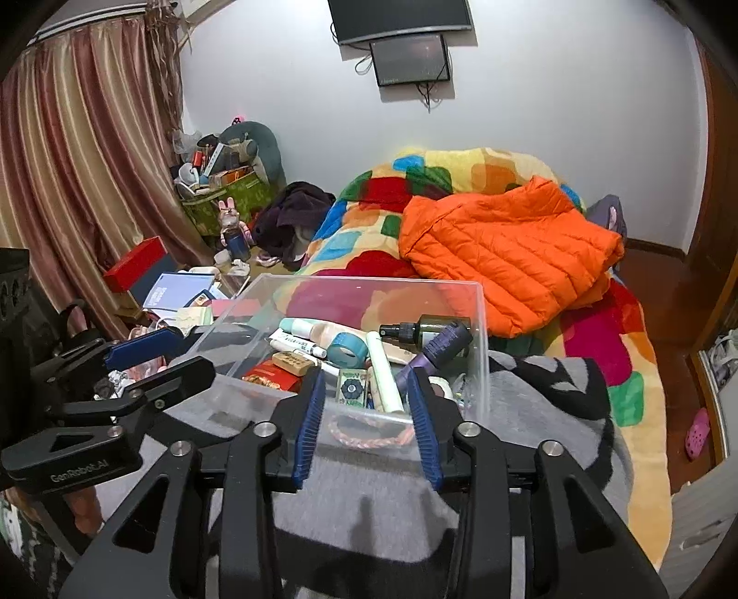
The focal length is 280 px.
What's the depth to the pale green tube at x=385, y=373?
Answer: 24 cm.
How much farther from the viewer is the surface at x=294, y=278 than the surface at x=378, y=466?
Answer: 12 cm.
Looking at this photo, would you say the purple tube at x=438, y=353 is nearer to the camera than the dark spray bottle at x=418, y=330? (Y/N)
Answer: Y.
